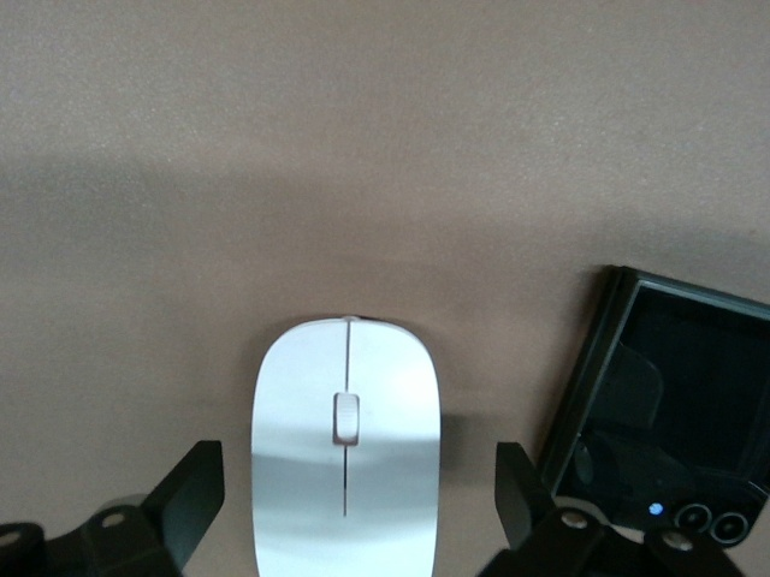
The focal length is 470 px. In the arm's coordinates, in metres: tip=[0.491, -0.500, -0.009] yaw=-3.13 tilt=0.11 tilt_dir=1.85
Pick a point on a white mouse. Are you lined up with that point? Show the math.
White mouse: pixel (345, 451)
Where the gripper would land: (359, 469)
Gap right in the image ≈ -0.003 m
Gap up in the image ≈ 0.022 m
Image right, in the arm's axes = (cos(yaw), sin(yaw)) = (cos(-3.13), sin(-3.13)) = (-1.000, -0.012)
Image up, in the arm's axes = (-sin(yaw), cos(yaw)) = (0.012, -1.000)
Move = gap right × image right + gap up × image up = -0.003 × (-1.000, -0.012) + 0.022 × (0.012, -1.000) = (0.003, -0.022) m
Goal = tip + move = (0.491, -0.500) + (0.003, -0.022) = (0.494, -0.522) m
Distance to move = √(0.003² + (-0.022)²) = 0.022 m
Lined up (within 0.02 m)? 0.022 ≥ 0.02, so no
